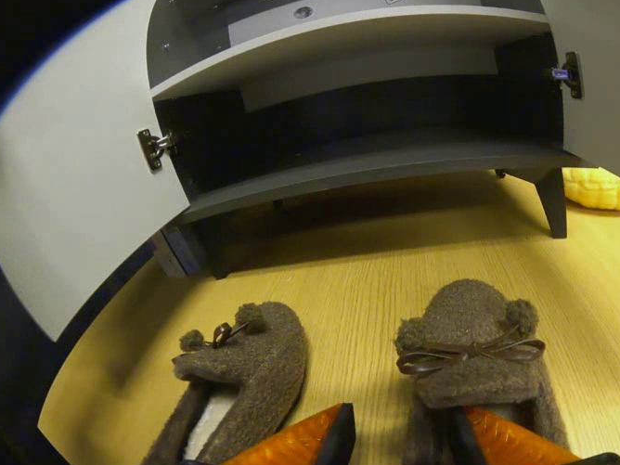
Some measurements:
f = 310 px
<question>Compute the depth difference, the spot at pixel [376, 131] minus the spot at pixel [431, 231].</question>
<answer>About 164 millimeters.</answer>
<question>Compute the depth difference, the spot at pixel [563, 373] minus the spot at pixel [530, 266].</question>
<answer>About -112 millimeters.</answer>
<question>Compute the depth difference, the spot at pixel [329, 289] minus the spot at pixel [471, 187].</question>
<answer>About -143 millimeters.</answer>
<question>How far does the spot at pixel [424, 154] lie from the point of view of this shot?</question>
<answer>About 285 millimeters.</answer>
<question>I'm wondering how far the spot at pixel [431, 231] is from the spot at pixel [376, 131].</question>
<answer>About 276 millimeters.</answer>
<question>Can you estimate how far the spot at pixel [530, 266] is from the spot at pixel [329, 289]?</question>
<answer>About 218 millimeters.</answer>
